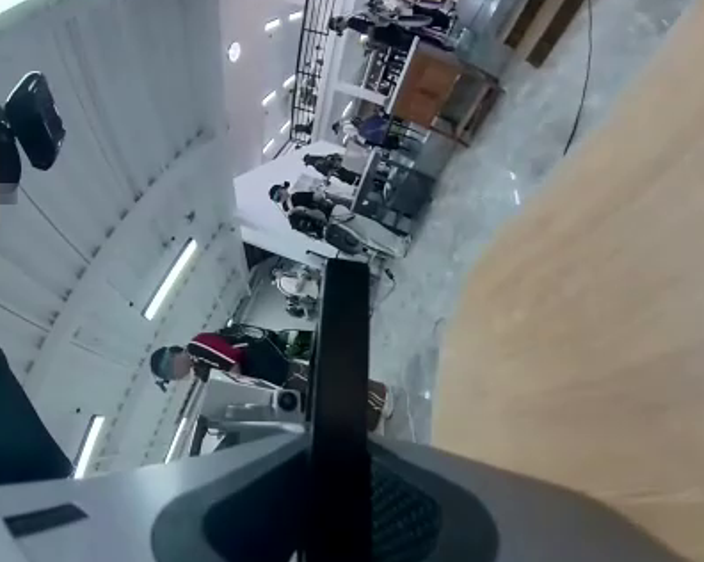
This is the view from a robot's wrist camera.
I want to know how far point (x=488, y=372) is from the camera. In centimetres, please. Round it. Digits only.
35
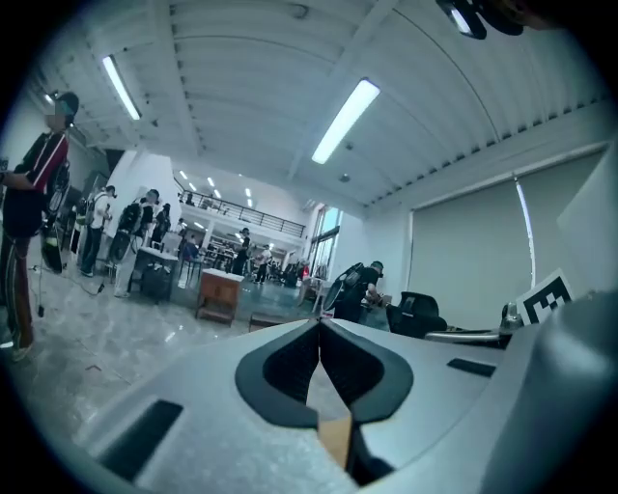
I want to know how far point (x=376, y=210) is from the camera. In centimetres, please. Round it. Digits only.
302
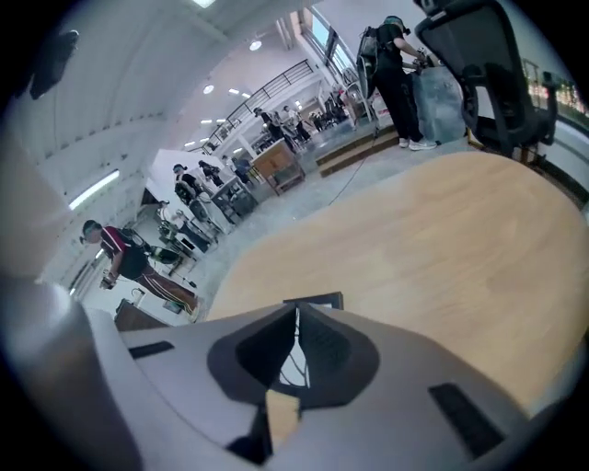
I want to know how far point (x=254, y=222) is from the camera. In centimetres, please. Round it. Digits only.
226
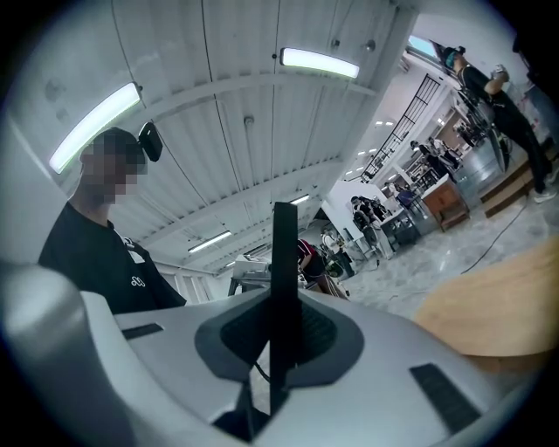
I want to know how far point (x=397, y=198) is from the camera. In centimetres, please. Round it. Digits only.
311
